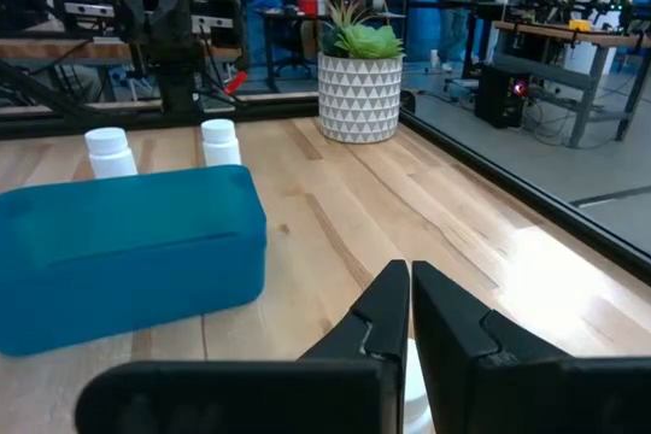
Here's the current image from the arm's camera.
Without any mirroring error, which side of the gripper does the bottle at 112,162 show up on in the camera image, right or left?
left
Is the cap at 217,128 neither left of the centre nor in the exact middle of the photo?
no
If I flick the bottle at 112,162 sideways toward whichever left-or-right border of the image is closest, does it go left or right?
left
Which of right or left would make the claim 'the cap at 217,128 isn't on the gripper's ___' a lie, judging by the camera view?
left
